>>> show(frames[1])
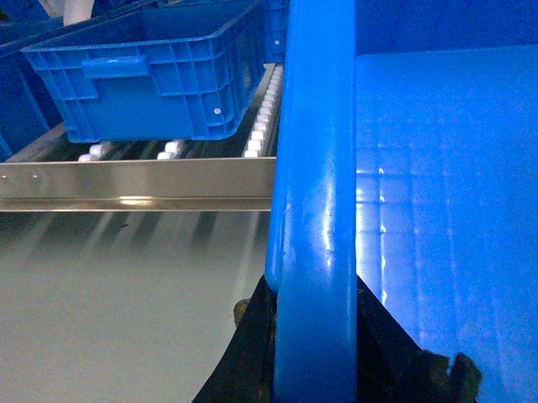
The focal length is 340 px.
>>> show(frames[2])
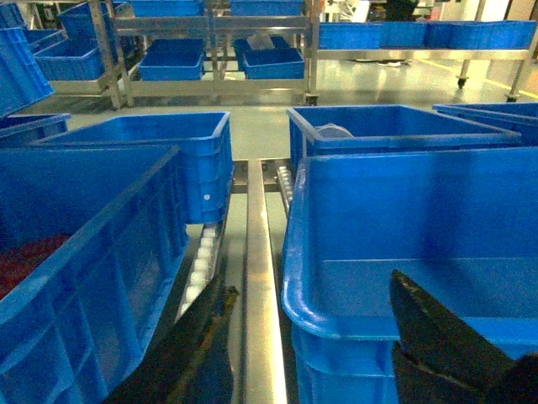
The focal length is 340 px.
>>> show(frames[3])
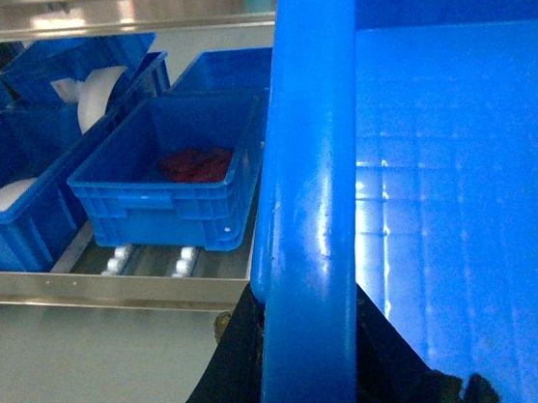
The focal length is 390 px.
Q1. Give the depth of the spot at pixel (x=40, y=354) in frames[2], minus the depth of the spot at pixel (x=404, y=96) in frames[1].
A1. -6.9 centimetres.

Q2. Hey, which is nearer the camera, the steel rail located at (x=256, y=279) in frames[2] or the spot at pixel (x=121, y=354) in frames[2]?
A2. The spot at pixel (x=121, y=354) in frames[2].

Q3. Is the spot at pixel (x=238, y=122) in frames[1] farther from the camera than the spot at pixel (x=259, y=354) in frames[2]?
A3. Yep.

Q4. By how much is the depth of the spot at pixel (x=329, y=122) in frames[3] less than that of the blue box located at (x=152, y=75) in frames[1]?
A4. 44.3 centimetres.

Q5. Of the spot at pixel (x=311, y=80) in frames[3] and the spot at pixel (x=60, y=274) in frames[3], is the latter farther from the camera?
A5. Yep.

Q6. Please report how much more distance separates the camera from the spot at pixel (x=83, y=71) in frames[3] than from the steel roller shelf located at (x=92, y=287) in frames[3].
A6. 29.8 centimetres.

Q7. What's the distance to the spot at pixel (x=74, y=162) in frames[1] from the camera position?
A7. 53.2 centimetres.

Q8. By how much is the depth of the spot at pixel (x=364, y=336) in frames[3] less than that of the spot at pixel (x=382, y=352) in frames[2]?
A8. 10.2 centimetres.

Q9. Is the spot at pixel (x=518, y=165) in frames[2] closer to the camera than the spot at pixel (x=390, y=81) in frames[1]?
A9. Nope.

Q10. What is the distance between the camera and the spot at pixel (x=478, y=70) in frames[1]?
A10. 27.0 centimetres.

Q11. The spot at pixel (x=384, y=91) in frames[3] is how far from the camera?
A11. 25.8 centimetres.

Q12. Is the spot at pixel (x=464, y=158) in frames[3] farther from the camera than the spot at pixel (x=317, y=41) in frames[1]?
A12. Yep.

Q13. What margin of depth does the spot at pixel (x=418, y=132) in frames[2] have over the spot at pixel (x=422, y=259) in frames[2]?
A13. 38.4 centimetres.

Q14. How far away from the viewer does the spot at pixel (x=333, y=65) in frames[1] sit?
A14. 8.5 centimetres.

